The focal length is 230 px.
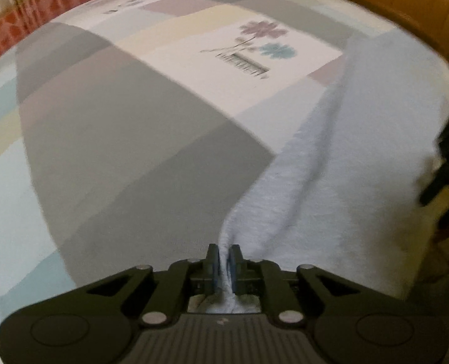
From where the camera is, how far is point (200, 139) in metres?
0.26

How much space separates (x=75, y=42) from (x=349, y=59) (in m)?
0.68

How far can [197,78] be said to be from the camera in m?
0.32

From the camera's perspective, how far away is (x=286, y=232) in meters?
0.19

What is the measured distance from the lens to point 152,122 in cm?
27.4

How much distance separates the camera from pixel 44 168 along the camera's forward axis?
9.53 inches

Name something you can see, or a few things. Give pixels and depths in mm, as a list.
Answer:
- pale blue fleece garment (350, 171): 235 mm
- patchwork sheet (131, 140): 259 mm

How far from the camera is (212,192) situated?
0.738 feet

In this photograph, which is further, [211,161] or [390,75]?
[390,75]

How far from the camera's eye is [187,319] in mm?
58

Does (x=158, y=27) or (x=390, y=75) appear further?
(x=158, y=27)

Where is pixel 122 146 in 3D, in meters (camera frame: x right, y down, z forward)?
(-0.121, -0.043, 0.255)

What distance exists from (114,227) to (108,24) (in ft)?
2.13

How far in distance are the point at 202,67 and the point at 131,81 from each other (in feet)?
0.38

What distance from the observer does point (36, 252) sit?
7.34 inches

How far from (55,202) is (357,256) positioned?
12.74 inches

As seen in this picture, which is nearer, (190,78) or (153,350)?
(153,350)

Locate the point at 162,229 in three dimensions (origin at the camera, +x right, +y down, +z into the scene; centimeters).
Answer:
(-5.8, 4.3, 20.6)
